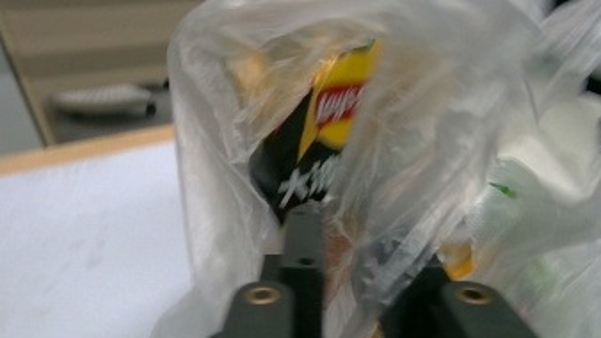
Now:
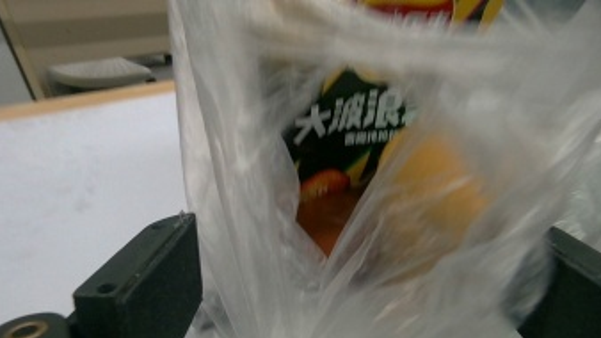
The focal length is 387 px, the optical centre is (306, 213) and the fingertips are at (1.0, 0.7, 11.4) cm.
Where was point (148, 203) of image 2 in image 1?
[152, 257]
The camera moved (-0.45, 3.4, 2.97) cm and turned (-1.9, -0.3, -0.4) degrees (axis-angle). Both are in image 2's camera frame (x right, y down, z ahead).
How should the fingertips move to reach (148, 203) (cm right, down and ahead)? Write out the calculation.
Same point in image 1: (152, 257)
Lens distortion: small
Without the rotation = (152, 257) rotated by (1.9, 0.3, 0.4) degrees = (155, 243)
Parallax in y = 243 - 203 = 40 px
Pixels from centre = 243 - 213 = 30 px
Depth = (focal length * move down - pixels from centre * move ahead) / parallax = (387 * 3.4 - 30 * 2.97) / 40 = (1315.8 - 89.1) / 40 = 1226.7 / 40 = 30.7 cm
Right of the camera = (x - centre x) * depth / focal length = (148 - 306) * 30.7 / 387 = -12.5 cm
Down from the camera = (y - centre y) * depth / focal length = (203 - 213) * 30.7 / 387 = -0.8 cm
From the fingertips = (right, down, depth) - fingertips = (-12.5, -0.8, 30.7) - (1.0, 0.7, 11.4) = (-13.5, -1.5, 19.3) cm
Would closing now pinch that exact spot? no
